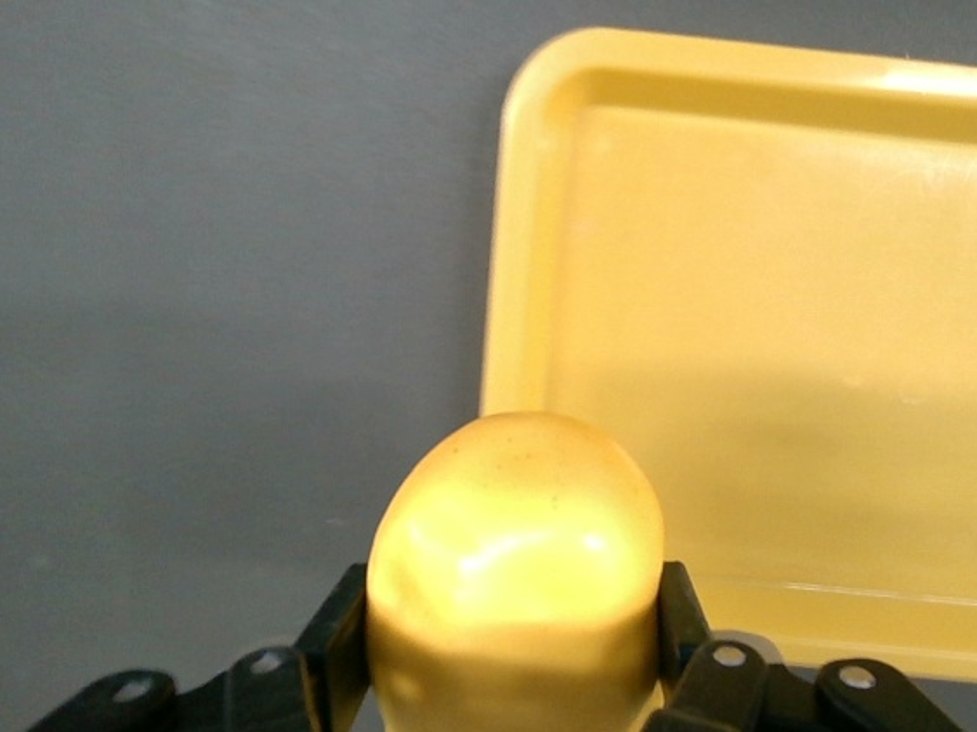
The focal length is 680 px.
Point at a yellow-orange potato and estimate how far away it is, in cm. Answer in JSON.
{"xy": [516, 588], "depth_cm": 13.0}
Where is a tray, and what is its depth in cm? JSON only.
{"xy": [833, 344], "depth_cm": 30.2}
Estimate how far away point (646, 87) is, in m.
0.273
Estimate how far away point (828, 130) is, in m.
0.283
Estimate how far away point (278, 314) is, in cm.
30.8
